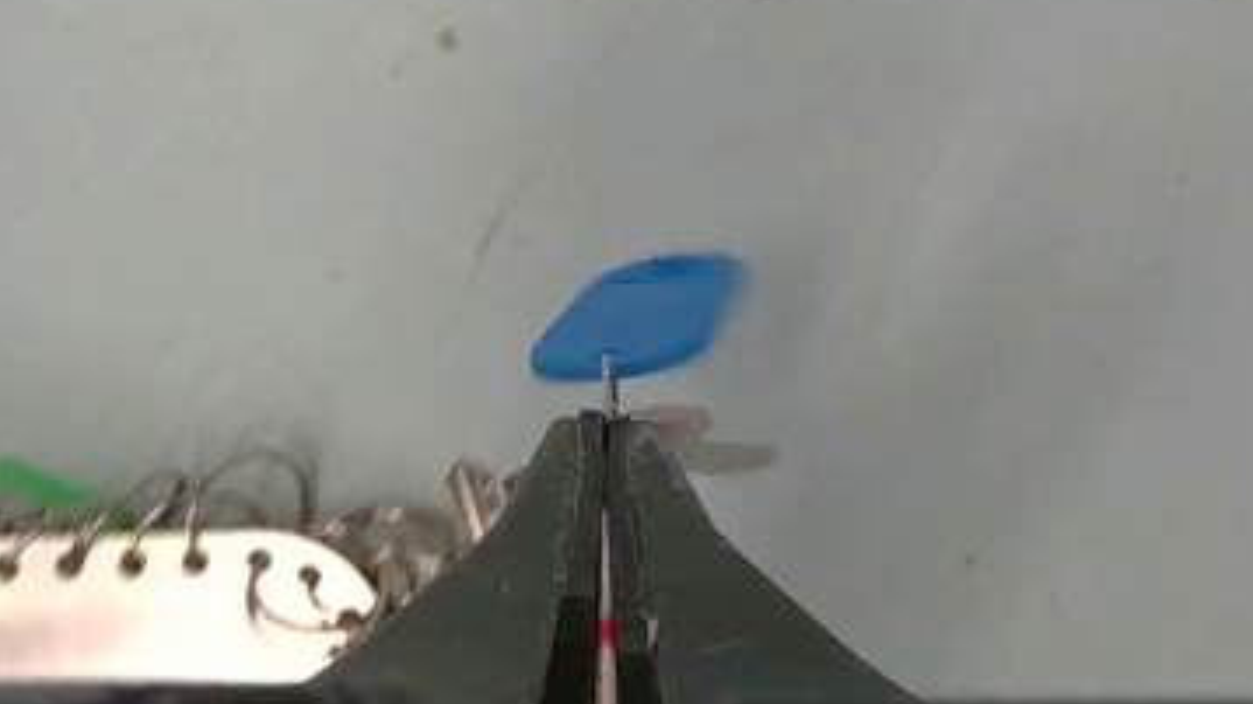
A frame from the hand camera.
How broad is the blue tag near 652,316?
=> Around 2cm.
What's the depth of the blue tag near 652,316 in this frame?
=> Around 23cm.
